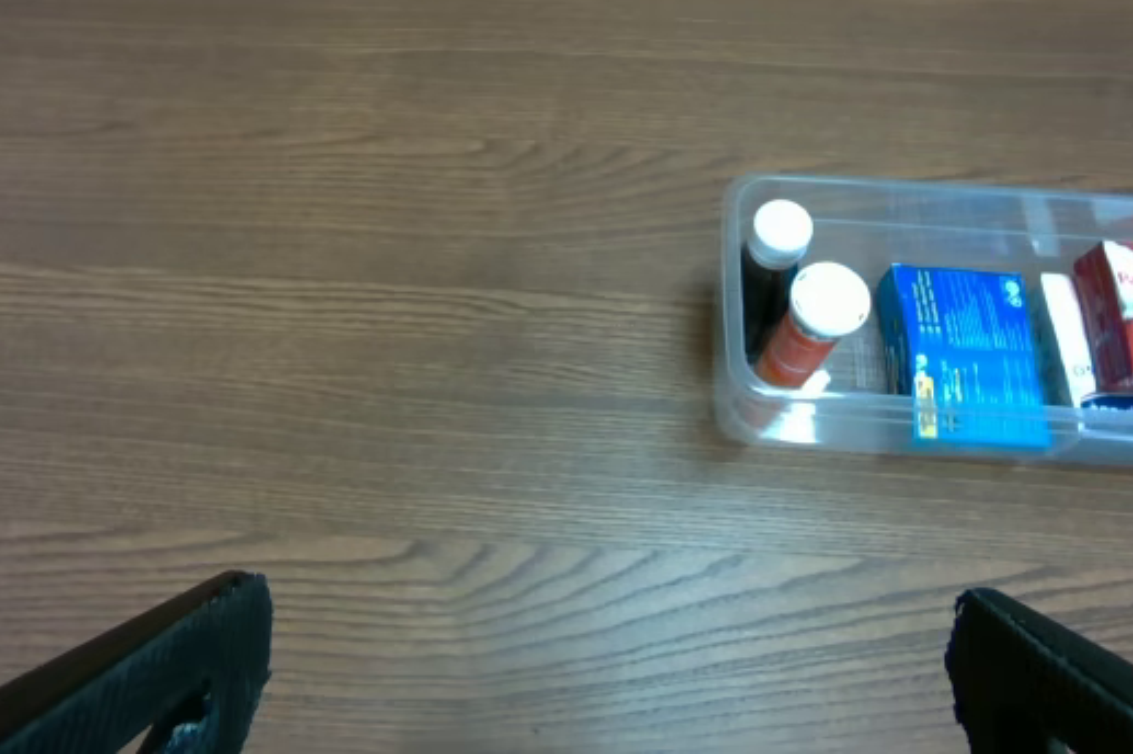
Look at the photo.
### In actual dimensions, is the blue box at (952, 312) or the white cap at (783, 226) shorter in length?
white cap

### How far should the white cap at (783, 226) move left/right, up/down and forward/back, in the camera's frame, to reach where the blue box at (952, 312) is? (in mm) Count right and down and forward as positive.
(120, 36, 77)

